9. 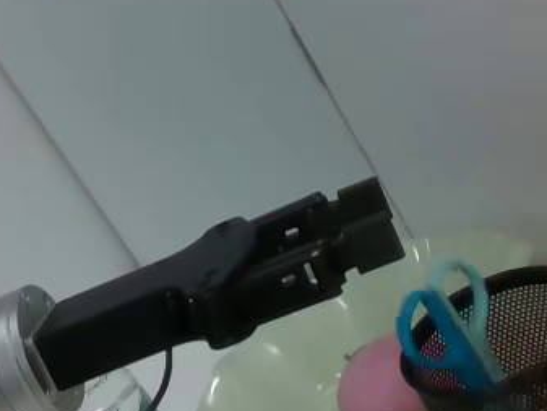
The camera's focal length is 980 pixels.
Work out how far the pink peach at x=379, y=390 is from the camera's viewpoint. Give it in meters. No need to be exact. 0.52 m
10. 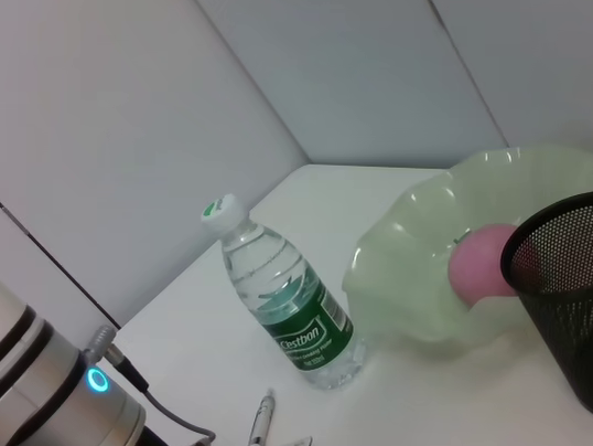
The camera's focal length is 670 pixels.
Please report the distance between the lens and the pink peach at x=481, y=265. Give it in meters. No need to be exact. 0.47 m
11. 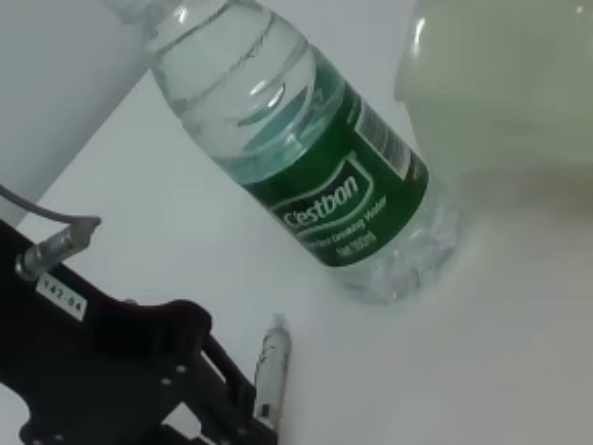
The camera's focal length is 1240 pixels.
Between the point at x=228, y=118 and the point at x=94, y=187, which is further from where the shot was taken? the point at x=94, y=187
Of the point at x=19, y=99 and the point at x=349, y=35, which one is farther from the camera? the point at x=19, y=99
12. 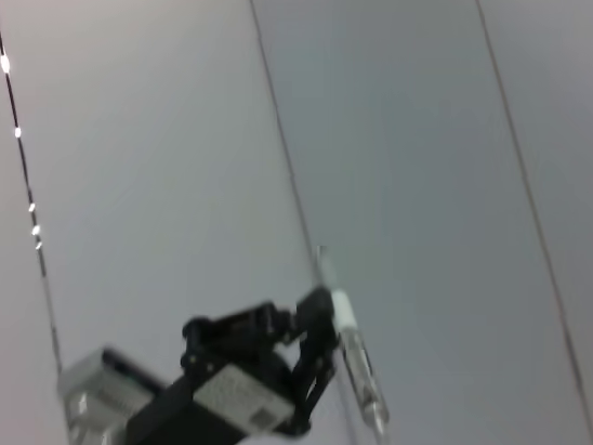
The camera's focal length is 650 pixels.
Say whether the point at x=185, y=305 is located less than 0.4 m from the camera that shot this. no
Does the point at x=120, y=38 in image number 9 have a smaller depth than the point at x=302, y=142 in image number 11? no
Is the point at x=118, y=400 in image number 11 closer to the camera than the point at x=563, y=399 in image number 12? yes
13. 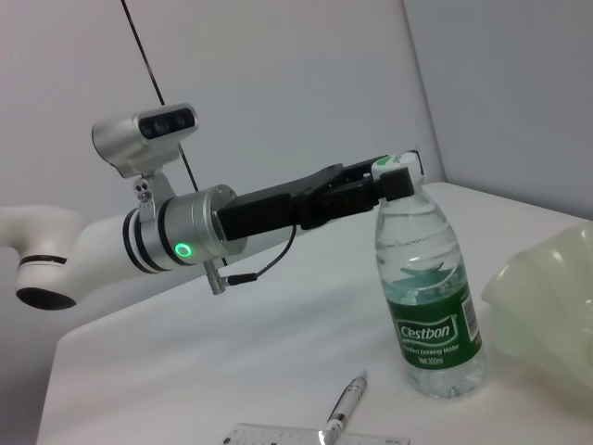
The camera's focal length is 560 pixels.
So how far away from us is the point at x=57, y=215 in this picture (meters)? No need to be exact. 0.48 m
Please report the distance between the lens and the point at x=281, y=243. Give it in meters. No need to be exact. 0.87 m
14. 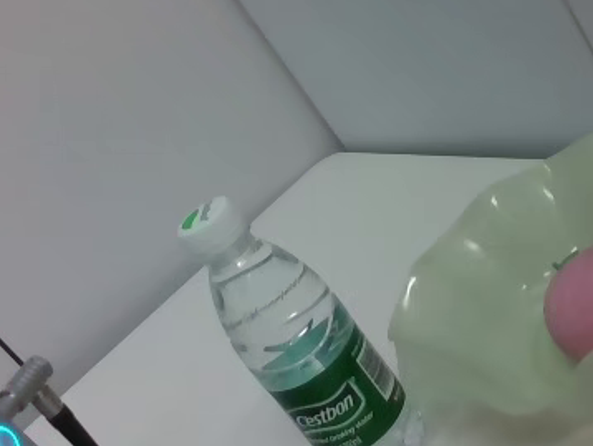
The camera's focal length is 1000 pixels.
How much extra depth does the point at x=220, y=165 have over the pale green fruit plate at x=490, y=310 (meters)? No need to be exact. 0.41 m
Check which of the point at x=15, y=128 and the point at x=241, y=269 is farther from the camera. the point at x=15, y=128
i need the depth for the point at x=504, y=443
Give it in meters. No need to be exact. 0.51 m
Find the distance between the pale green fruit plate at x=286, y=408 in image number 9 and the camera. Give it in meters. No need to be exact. 0.61 m
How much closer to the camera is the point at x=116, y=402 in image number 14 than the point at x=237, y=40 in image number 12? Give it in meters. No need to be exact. 0.15 m
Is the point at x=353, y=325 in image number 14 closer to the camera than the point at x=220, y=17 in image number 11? no
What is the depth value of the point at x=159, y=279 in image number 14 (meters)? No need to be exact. 0.98 m
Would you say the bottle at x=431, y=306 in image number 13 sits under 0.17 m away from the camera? no
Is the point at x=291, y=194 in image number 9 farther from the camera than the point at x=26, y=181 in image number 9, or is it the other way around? the point at x=26, y=181 in image number 9
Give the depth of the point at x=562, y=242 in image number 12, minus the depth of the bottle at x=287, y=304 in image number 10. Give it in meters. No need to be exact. 0.08 m
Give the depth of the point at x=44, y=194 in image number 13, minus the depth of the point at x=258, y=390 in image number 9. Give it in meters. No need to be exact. 0.12 m
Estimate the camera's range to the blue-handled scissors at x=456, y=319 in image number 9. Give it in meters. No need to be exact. 0.42 m
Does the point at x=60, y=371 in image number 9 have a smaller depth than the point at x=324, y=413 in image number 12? yes
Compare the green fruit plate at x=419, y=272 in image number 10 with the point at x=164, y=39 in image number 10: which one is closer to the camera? the green fruit plate at x=419, y=272 in image number 10
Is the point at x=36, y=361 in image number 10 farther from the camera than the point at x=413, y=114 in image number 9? no
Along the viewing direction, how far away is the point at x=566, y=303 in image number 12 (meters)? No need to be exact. 0.59 m
